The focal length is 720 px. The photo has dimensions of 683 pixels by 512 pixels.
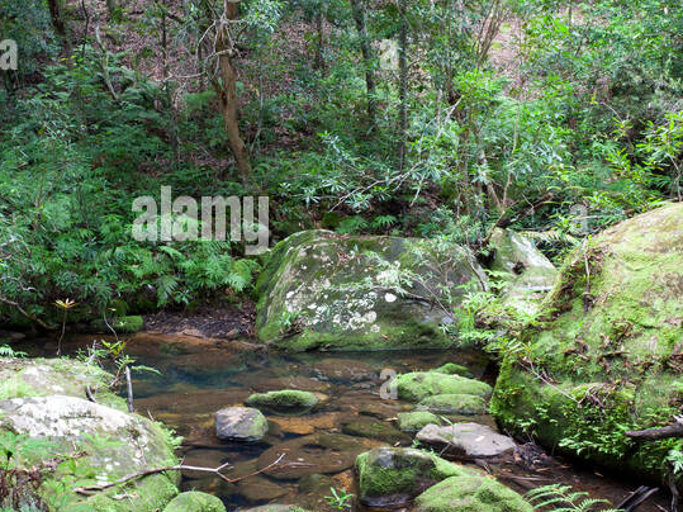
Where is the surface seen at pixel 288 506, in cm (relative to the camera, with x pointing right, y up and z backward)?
(-42, -185, -526)

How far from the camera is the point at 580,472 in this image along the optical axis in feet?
19.8

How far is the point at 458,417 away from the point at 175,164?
8.44m

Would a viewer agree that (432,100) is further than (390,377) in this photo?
Yes

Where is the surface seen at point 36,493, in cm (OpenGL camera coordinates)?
(-147, -114, -319)

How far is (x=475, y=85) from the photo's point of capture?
1051 cm

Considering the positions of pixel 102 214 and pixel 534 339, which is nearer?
pixel 534 339

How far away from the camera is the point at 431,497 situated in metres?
5.24

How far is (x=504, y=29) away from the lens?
1720 centimetres

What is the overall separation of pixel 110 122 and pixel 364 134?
4.93m

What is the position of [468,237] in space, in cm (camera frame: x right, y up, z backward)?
(177, 25, -1136)

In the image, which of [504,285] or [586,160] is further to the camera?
[586,160]

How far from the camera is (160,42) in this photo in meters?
14.4

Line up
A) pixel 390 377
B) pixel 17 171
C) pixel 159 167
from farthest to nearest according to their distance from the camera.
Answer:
1. pixel 159 167
2. pixel 17 171
3. pixel 390 377

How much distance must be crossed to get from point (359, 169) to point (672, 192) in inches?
201

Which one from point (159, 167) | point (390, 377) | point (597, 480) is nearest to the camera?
point (597, 480)

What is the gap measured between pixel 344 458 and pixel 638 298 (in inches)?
109

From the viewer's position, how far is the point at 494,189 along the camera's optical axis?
12.3 metres

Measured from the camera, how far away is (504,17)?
13.0 m

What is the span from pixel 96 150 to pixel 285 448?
8404mm

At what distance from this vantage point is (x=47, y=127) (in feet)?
40.1

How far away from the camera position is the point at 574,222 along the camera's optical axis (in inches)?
368

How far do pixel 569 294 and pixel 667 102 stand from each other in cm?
652
